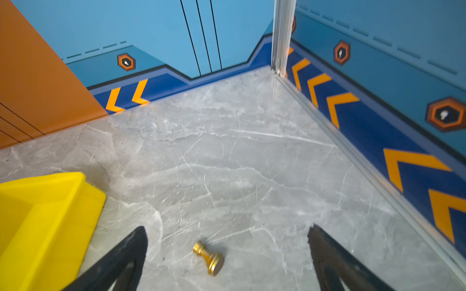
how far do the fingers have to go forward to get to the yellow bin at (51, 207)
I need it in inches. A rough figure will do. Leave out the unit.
7
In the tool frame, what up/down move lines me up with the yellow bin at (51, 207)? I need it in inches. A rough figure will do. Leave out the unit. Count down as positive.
7
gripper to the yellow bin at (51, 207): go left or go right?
left
